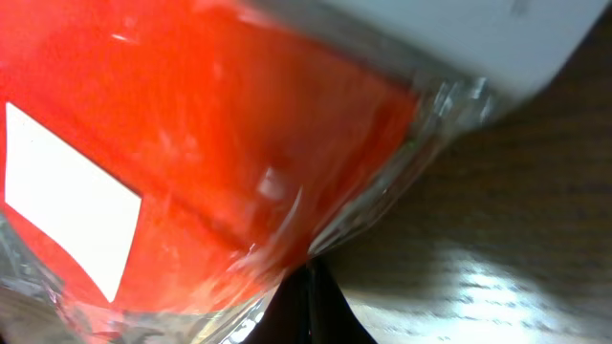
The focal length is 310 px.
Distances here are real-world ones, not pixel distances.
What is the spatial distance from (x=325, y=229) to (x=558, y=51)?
6.5 centimetres

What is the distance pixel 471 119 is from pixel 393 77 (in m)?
0.019

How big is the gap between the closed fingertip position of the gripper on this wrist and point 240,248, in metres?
0.023

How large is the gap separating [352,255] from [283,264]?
0.022 m

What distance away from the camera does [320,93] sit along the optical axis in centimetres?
7.4

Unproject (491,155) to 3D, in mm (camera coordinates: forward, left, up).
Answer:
(68, -41, 3)

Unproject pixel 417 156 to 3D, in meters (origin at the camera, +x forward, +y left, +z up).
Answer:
(0.073, -0.027, 0.003)

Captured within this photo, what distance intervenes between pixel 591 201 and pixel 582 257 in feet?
0.043

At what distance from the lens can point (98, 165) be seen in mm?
111

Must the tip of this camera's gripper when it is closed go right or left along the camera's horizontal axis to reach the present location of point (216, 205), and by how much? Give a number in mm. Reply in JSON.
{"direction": "left", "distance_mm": 27}

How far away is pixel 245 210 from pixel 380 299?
48 millimetres

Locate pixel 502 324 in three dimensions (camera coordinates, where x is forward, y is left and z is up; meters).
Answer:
(0.079, -0.051, -0.040)

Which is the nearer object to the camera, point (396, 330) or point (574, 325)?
point (574, 325)

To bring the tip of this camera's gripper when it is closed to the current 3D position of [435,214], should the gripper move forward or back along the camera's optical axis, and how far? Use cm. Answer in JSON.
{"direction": "back", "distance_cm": 1.8}

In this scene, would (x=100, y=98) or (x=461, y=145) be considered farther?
(x=100, y=98)

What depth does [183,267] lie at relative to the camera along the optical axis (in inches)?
4.56

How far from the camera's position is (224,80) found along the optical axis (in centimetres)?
8.1

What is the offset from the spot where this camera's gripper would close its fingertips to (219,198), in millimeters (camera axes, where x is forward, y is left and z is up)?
(1, 26, 26)

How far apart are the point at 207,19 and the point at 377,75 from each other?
44mm

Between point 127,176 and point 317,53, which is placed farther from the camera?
point 127,176

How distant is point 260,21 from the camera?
0.073 m

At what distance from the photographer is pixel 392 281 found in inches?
3.48

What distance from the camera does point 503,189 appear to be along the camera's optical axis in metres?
0.069

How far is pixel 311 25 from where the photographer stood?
0.232 ft

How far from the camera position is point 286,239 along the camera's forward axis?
0.093 meters
